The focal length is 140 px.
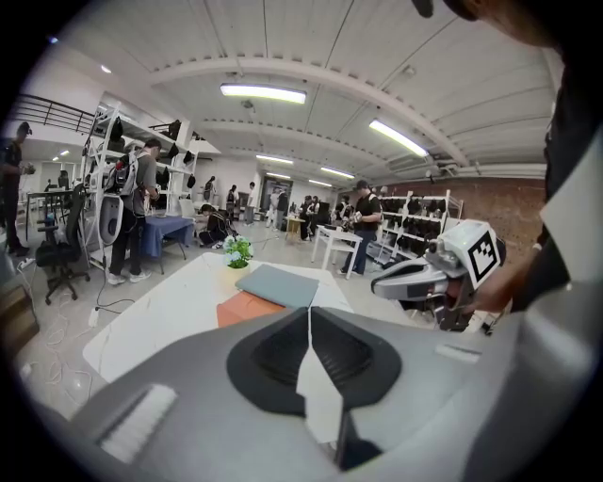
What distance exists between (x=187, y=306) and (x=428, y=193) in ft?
14.39

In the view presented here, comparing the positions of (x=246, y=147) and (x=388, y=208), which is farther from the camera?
(x=246, y=147)

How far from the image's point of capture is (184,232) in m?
1.76

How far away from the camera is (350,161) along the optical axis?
4.15 meters

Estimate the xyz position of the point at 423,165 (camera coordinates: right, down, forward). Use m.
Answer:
(2.612, -1.642, 2.354)

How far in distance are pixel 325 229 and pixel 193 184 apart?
280.4cm

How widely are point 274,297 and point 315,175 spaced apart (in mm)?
5099

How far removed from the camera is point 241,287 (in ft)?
1.20

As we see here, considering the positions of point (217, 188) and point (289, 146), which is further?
point (217, 188)

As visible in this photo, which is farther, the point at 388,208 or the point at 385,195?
the point at 385,195

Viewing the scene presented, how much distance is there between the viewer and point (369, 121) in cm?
201.9

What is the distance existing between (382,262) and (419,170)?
96.65 inches

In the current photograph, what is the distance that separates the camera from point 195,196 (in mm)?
4787

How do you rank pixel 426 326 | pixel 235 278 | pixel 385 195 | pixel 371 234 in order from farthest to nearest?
1. pixel 385 195
2. pixel 371 234
3. pixel 426 326
4. pixel 235 278

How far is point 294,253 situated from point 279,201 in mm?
2302

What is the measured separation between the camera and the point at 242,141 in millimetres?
3786

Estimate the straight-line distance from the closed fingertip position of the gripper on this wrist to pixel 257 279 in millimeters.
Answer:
345

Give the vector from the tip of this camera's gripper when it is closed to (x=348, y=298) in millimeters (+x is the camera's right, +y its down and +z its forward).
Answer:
(600, 769, 1732)

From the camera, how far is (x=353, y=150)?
3.27 m

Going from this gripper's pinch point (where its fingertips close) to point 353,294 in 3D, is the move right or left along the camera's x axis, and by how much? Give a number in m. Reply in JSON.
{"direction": "right", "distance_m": 0.730}

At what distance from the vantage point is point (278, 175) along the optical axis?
4.80 meters

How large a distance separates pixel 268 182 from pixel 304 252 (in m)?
3.09

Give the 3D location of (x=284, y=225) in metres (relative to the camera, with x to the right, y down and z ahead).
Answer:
(-0.732, -0.522, 5.082)

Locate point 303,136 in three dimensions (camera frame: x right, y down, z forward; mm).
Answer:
(-11, -2514, 3017)

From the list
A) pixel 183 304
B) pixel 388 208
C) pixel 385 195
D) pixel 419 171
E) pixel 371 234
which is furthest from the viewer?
pixel 385 195

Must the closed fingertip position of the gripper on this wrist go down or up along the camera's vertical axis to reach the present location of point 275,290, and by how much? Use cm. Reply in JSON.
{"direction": "down", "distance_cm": 8.7}

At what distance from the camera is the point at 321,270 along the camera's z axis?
30.63 inches
